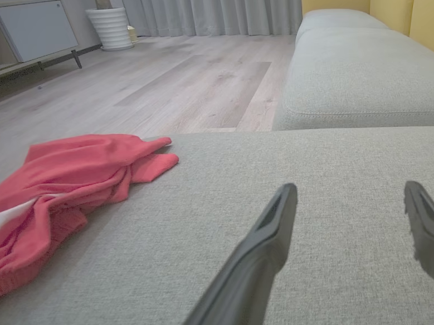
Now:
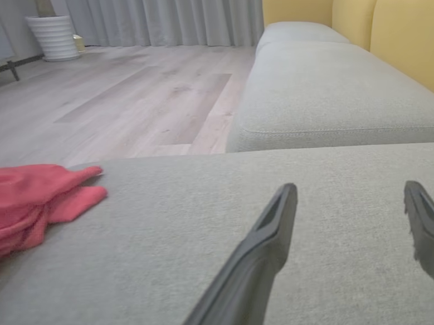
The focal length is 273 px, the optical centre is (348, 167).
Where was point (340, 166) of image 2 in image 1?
[386, 143]
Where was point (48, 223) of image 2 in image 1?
[131, 182]
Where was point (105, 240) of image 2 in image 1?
[181, 198]
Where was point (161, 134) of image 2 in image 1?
[209, 118]
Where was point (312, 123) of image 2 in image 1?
[355, 105]
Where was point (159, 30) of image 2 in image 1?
[204, 20]
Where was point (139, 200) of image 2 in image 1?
[207, 167]
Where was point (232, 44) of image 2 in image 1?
[271, 33]
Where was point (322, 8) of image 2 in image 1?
out of view
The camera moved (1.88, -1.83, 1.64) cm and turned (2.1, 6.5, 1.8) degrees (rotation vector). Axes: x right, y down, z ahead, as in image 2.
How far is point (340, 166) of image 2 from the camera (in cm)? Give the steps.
In image 1: (386, 143)
Lens distortion: small
Corrected for the turn = (386, 143) rotated by (-2.1, -6.5, -1.8) degrees = (354, 153)
Disparity in x = 354 - 340 = 14 px
Pixels from centre = 354 - 348 = 6 px
Depth = (focal length · move right - pixels from centre · move ahead) / disparity = (273 · 1.88 - 6 · 1.64) / 14 = (513.24 - 9.84) / 14 = 503.4 / 14 = 36.0 cm
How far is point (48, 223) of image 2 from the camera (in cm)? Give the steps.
In image 1: (131, 182)
Lens distortion: too large to triangulate
Depth ≈ 24.4 cm
